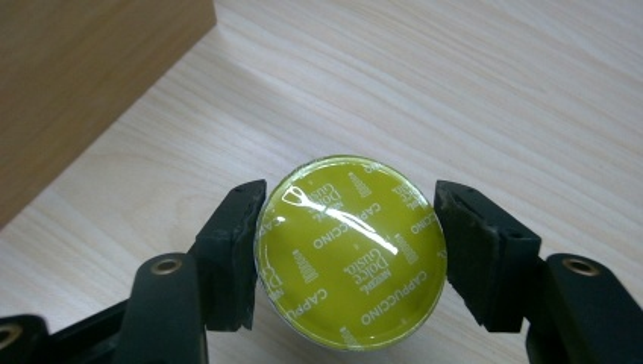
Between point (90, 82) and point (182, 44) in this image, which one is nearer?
point (90, 82)

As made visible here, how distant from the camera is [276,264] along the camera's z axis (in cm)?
7.3

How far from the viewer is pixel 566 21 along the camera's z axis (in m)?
0.23

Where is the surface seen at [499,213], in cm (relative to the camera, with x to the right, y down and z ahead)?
(4.1, 0.7, 7.6)

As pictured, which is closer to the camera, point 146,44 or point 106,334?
point 106,334

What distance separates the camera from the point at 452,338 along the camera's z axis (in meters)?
0.14

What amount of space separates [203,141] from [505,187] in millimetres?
155

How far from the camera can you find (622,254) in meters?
0.17

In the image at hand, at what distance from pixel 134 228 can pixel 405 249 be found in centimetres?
11.6

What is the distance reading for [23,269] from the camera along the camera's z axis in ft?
0.42

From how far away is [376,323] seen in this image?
0.230ft

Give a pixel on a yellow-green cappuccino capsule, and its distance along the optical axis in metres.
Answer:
(352, 254), 0.074 metres

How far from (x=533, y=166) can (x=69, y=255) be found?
0.738 ft

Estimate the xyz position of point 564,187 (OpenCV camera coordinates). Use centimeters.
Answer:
(13.1, 0.3, 17.6)

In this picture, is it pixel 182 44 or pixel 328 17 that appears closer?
pixel 182 44

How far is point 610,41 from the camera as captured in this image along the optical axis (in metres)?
0.23

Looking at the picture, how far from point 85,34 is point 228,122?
2.54 inches

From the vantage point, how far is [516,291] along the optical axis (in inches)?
2.70
